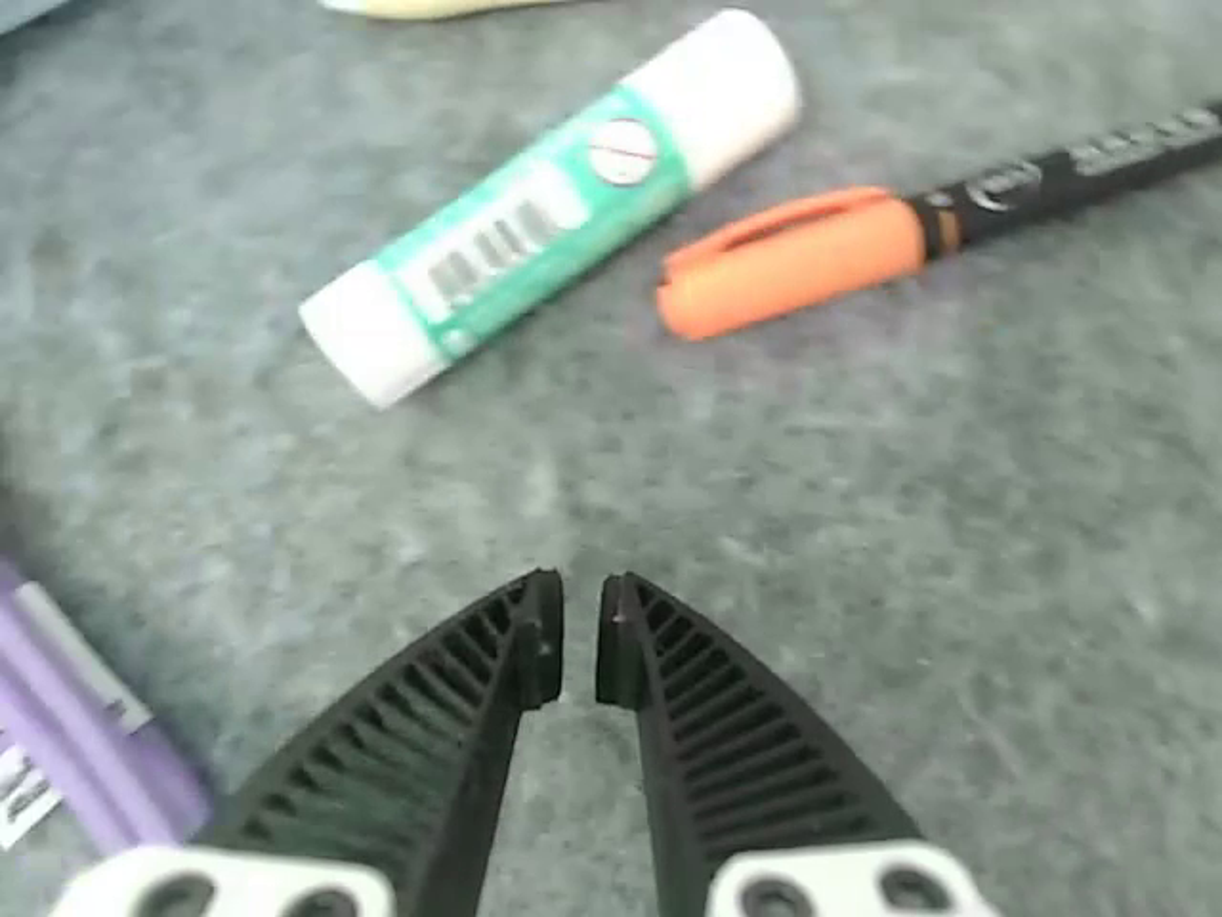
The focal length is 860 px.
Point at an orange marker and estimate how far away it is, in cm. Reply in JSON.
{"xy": [800, 256], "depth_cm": 13.2}
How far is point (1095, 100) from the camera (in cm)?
14.4
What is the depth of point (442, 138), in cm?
14.8
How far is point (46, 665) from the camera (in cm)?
13.3
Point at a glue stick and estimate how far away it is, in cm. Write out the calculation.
Location: (554, 201)
Edges: (332, 365), (783, 50)
Apparent size = sqrt((783 - 332)**2 + (365 - 50)**2) = 550 px
True size ~ 8.2 cm
Depth = focal length * true size / apparent size = 860 * 8.2 / 550 = 12.8 cm
